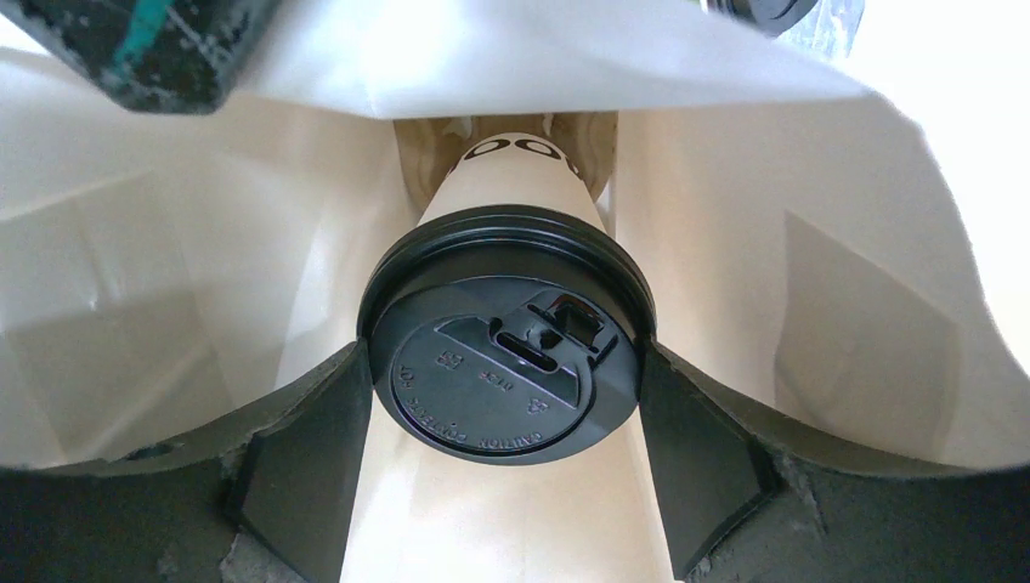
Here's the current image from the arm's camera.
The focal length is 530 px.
In reality, the black lid at (505,316) is seventy-three millimetres wide.
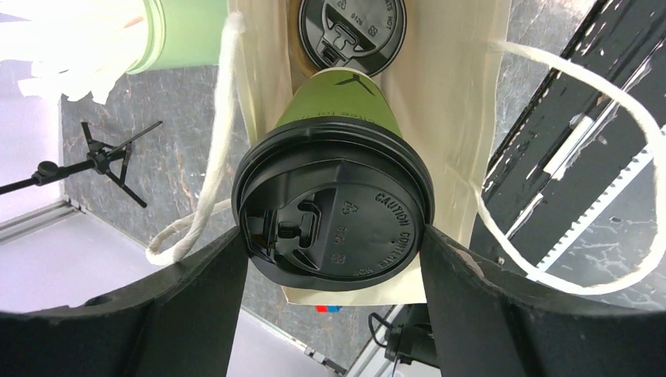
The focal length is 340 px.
In reality, the lid at (331,196) is eighty millimetres wide.
